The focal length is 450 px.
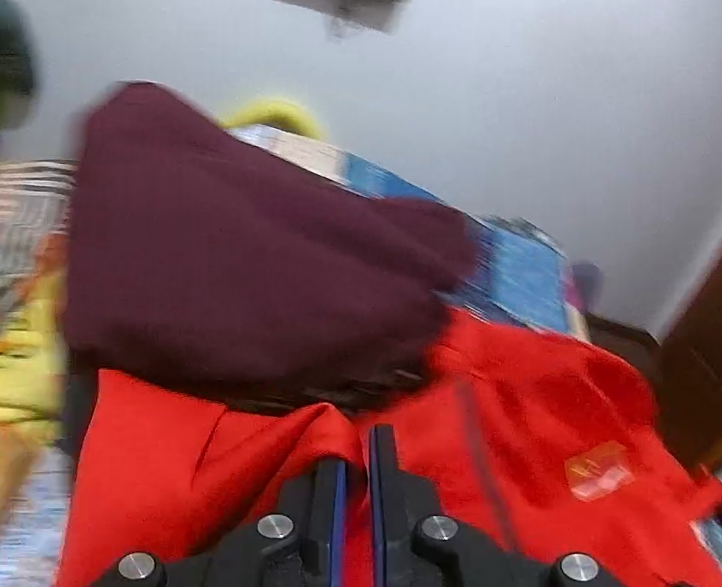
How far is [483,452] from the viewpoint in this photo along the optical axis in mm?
372

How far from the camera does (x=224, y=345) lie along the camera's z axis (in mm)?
193

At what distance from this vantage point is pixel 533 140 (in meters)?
1.458

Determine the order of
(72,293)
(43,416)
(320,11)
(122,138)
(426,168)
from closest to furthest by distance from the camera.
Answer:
(72,293) → (122,138) → (43,416) → (320,11) → (426,168)

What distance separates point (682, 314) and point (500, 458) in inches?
86.66

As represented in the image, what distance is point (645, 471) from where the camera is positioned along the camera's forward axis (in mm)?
340

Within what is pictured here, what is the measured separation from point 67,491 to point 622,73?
6.076ft

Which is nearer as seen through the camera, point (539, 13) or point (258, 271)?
point (258, 271)

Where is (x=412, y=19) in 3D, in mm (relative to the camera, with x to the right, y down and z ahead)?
(156, -840, 1184)

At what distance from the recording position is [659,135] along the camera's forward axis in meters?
1.461

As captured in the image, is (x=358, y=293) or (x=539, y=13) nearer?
(x=358, y=293)

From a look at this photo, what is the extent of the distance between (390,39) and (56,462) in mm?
1349

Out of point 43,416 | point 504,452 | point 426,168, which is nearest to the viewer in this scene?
point 43,416

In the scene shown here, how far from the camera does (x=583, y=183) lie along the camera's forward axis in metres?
1.577

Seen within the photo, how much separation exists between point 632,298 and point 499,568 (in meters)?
2.335

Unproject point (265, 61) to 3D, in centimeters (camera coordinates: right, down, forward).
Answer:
(-28.5, -70.7, 121.6)

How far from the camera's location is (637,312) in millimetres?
2033

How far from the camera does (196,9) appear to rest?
3.534 feet

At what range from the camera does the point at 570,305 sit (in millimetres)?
845

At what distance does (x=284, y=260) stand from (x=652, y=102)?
1808 millimetres

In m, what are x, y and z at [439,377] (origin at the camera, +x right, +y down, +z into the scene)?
(0.059, 0.062, 0.330)

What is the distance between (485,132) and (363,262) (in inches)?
53.43

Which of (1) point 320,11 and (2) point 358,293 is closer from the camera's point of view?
(2) point 358,293
